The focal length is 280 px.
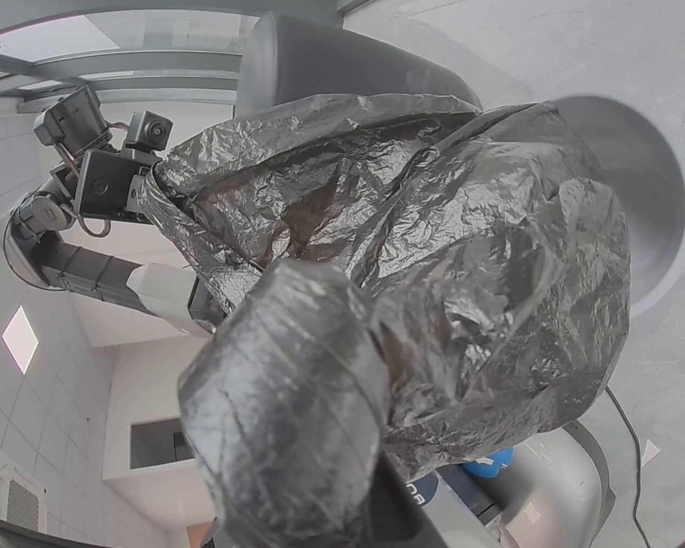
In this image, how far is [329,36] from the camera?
0.329 m

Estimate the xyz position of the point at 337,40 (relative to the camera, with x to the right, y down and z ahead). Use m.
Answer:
(-0.007, -0.336, 0.335)

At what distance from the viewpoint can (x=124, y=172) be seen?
178mm

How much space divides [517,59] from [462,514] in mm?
696

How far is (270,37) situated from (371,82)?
15.6 centimetres

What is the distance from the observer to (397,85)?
0.381 metres

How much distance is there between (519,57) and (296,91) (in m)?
0.439

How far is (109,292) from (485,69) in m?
0.811

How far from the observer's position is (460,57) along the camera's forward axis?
0.513 metres

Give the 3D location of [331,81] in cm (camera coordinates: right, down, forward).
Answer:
(-1.5, -26.3, 33.8)

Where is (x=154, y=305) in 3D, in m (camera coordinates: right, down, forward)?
(-0.290, 0.046, 0.380)

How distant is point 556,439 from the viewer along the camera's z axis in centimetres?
23.5

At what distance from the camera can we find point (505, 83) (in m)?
0.441

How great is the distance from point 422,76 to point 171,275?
0.520m

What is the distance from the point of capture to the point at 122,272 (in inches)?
14.83

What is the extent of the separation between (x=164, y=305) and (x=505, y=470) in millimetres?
524

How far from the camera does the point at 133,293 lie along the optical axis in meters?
0.370

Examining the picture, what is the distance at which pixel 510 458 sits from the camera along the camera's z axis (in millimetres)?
262
